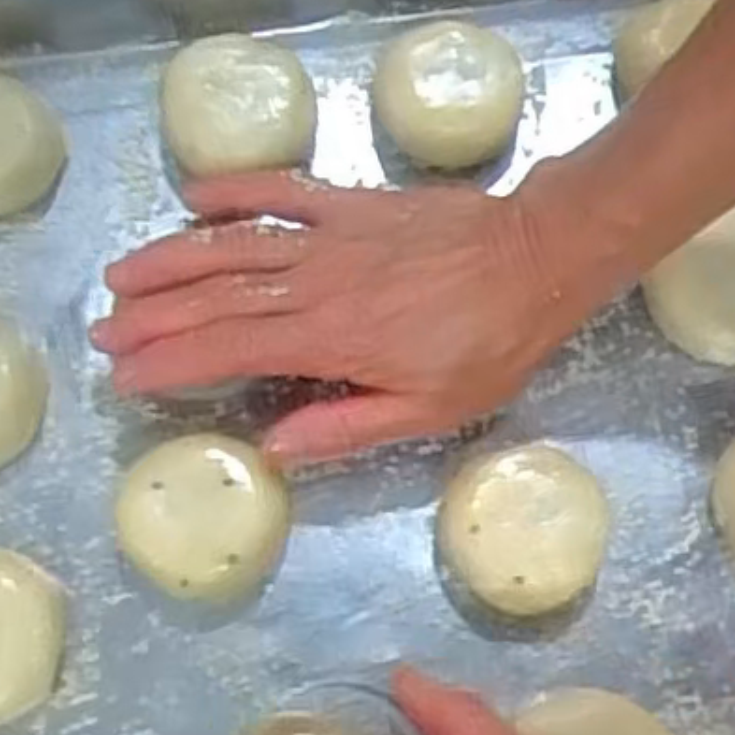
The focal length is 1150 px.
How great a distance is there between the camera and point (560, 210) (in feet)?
1.195

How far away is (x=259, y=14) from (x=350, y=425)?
173mm

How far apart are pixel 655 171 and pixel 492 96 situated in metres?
0.101

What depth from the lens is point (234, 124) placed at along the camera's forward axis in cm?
41.5

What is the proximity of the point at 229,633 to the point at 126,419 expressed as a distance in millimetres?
82

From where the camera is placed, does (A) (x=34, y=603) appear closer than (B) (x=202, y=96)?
Yes

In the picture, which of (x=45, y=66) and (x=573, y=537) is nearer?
(x=573, y=537)

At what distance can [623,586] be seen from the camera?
39.7cm

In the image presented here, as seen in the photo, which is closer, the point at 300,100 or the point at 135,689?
the point at 135,689

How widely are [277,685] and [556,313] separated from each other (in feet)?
0.496

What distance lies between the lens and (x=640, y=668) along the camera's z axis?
0.389m

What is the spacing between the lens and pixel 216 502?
37.3 centimetres

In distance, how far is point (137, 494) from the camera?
14.73 inches

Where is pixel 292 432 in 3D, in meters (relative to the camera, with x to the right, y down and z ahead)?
(-0.024, 0.021, 0.372)

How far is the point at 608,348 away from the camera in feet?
1.378

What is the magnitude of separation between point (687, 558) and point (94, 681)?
203 mm

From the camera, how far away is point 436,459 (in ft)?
1.337

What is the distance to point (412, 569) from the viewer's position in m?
0.395

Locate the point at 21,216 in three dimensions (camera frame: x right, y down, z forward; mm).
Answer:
(-128, -56, 424)

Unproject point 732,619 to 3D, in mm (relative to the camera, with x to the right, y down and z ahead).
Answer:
(123, 85, 394)

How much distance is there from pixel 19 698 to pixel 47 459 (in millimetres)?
80
